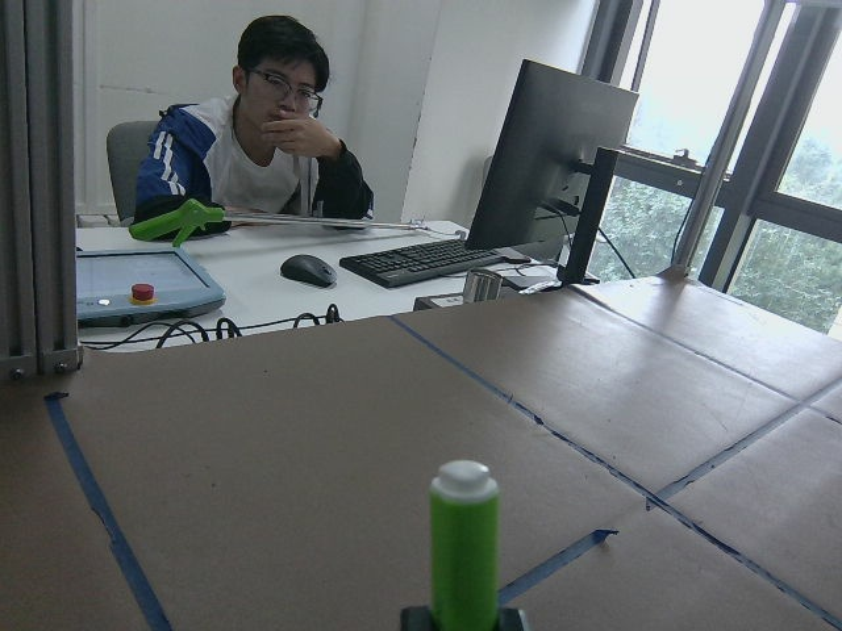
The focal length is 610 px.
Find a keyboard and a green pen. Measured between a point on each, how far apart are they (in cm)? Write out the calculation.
Keyboard: at (413, 263), depth ~ 130.1 cm
Green pen: at (463, 492), depth ~ 14.1 cm
Gap in the image plane ~ 16.0 cm
Depth gap = 130.1 - 14.1 = 116.0 cm
Straight-line distance = sqrt(gap in the image plane**2 + depth gap**2) = sqrt(16.0**2 + 116.0**2) = 117.1 cm
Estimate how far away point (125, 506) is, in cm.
41.8
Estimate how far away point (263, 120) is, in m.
1.329
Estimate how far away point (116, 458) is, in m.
0.459
